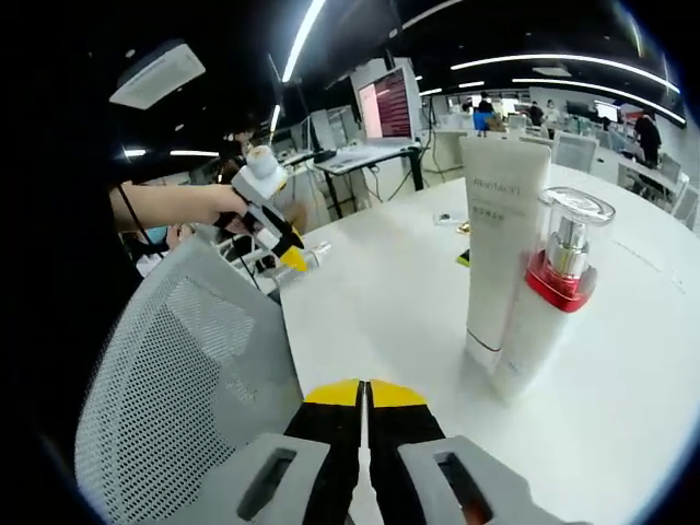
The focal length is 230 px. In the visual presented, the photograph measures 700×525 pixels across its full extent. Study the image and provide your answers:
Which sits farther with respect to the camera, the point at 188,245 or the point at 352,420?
the point at 188,245

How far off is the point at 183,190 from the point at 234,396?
0.269 m

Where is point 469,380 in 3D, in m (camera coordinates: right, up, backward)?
(0.096, -0.099, -0.180)

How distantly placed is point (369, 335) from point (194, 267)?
233 mm

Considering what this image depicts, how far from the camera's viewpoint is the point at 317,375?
224 millimetres

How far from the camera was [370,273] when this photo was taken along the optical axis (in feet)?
1.157

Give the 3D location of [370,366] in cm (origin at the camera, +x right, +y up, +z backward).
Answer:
(0.5, -9.6, -22.1)

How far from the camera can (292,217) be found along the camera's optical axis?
163.2 cm

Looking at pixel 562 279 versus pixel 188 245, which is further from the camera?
pixel 188 245

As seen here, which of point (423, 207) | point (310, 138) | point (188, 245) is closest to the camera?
point (188, 245)

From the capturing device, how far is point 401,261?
14.12 inches

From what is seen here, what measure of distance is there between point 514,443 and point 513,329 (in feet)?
0.341

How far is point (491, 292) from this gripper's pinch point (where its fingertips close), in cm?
8.7

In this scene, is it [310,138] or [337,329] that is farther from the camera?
[310,138]

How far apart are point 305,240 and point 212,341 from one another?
13.86 inches

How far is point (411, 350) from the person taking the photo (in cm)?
22.5

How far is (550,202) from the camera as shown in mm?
79

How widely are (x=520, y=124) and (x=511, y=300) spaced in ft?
15.843

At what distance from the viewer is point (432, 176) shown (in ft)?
10.631

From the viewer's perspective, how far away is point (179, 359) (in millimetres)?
158

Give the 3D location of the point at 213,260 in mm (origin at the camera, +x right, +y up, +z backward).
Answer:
(-208, 16, -268)

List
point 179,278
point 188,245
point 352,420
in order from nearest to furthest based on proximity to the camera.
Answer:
point 352,420 < point 179,278 < point 188,245

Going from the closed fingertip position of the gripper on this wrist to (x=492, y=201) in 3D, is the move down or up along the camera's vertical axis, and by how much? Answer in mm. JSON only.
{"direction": "up", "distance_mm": 96}

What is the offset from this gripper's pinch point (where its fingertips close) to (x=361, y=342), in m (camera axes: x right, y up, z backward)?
(-0.015, -0.023, -0.121)

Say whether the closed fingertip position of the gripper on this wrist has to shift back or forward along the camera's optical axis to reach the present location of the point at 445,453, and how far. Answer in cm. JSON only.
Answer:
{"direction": "back", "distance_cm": 8.0}

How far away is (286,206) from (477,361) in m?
1.710

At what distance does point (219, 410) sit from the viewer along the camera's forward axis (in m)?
0.158
